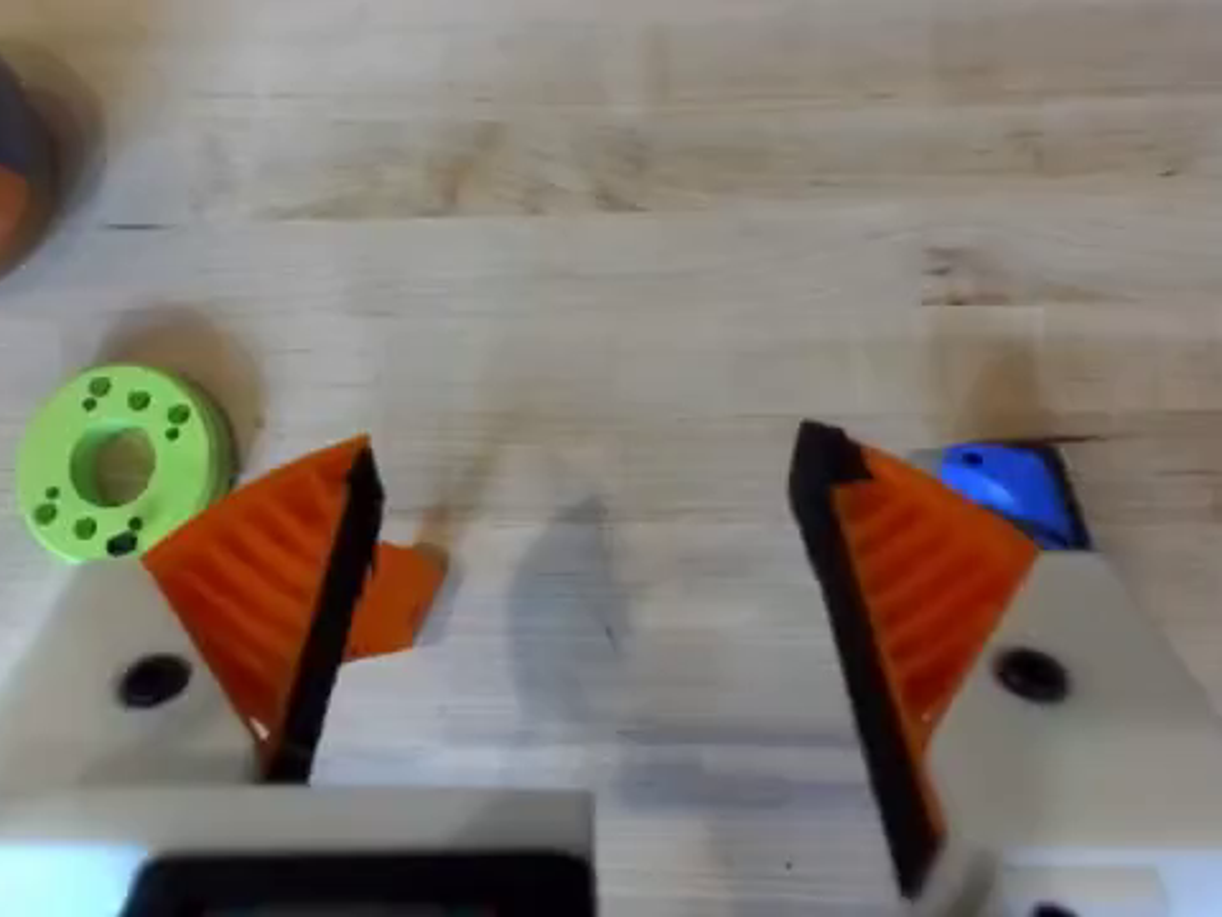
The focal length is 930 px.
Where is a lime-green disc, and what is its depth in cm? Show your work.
Location: (123, 398)
Opposite edges: (26, 523), (205, 397)
Size in the image = √((205 - 26)² + (523 - 397)²) = 219 px
Actual size ≈ 9.2 cm
Depth = focal length · actual size / size in the image = 930 · 9.2 / 219 = 39.1 cm
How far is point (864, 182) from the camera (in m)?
0.430
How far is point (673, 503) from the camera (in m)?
0.402
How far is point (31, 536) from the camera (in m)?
0.419
